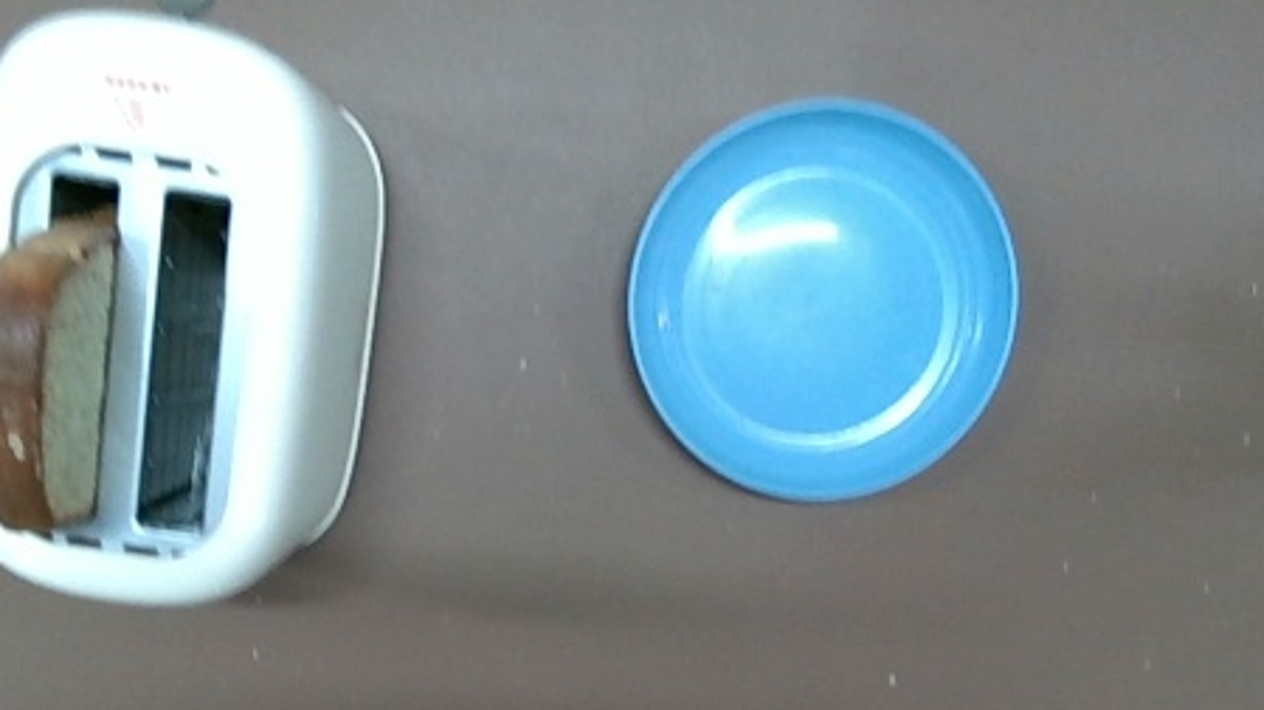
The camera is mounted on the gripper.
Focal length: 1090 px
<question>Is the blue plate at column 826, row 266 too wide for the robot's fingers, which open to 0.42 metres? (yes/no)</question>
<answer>no</answer>
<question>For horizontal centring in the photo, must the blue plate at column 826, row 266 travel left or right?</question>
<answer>left</answer>
